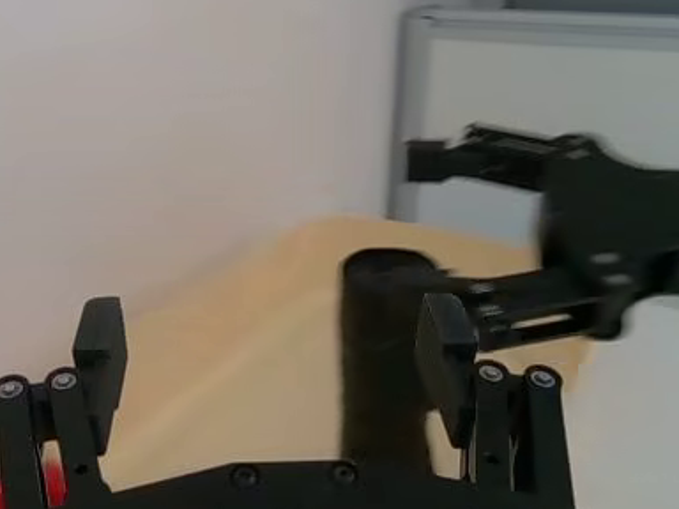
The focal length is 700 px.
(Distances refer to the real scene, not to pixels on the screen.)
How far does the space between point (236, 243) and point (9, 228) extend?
244 mm

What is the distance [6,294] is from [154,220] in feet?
0.460

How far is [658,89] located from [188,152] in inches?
18.52

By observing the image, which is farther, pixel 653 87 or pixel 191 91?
pixel 653 87

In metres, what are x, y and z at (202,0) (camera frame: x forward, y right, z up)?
(0.500, -0.100, 0.185)

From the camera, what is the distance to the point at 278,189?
658mm

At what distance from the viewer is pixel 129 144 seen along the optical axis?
1.515 ft

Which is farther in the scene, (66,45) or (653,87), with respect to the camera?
(653,87)

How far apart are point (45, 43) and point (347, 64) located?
40.3 cm

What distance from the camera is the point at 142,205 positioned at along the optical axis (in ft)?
1.609

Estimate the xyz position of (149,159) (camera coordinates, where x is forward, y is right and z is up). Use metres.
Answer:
(0.487, -0.136, 0.068)

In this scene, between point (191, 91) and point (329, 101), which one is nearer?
point (191, 91)

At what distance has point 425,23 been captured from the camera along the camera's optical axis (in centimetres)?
78.2

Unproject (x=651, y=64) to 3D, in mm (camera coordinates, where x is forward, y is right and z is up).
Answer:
(704, 300, 184)

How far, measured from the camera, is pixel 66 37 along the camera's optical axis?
15.15 inches

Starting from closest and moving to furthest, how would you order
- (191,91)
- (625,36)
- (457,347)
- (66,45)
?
(457,347) < (66,45) < (191,91) < (625,36)

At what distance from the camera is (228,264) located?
0.604 meters

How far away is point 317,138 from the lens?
2.307 ft

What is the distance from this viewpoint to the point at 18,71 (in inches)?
14.14

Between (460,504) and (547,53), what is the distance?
696mm

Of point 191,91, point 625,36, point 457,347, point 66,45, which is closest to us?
point 457,347

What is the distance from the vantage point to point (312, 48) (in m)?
0.653

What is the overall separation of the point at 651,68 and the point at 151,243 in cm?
51.3
